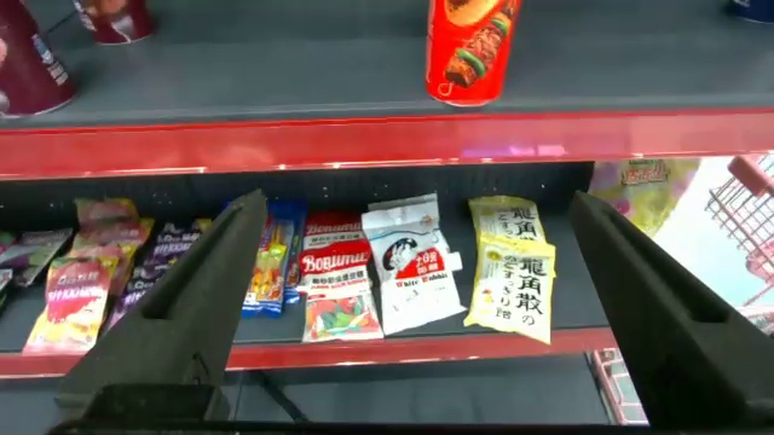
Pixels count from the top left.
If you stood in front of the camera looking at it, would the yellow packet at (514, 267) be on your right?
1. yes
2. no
2
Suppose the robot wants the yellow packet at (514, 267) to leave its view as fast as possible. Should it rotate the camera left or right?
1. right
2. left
2
